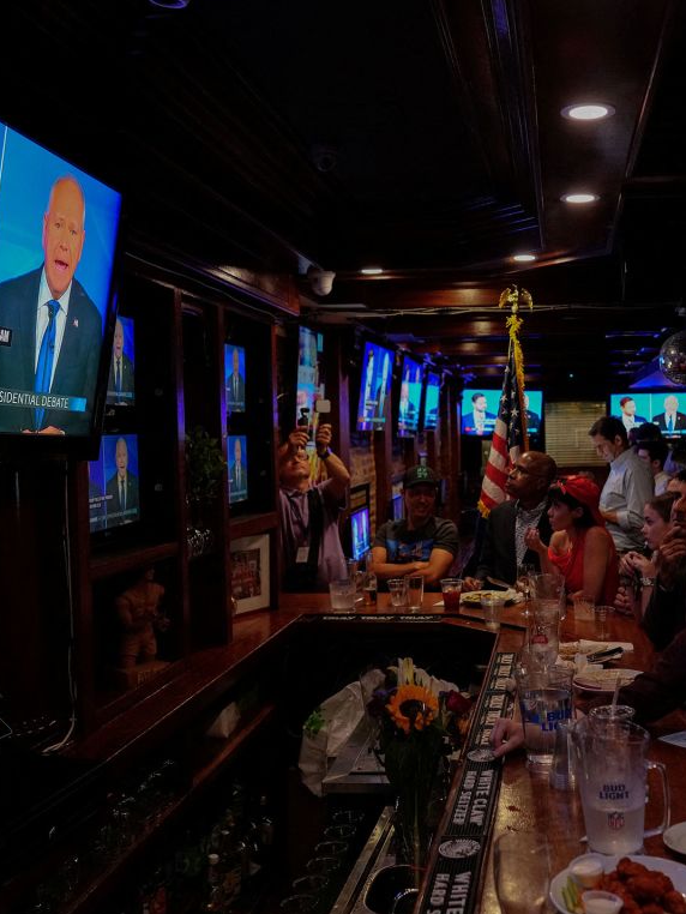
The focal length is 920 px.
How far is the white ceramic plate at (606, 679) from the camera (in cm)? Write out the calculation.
Opposite edges: (572, 679), (633, 679)
Actual span ≈ 20.5 cm
Span in the image = 633 − 572 = 61 px
Depth = focal length × actual span / span in the image = 920 × 20.5 / 61 = 309.2 cm
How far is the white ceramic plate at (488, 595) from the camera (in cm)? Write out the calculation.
Opposite edges: (460, 599), (523, 598)
Actual span ≈ 34.0 cm
Span in the image = √((523 − 460)² + (599 − 598)²) = 63 px
Depth = focal length × actual span / span in the image = 920 × 34.0 / 63 = 496.5 cm
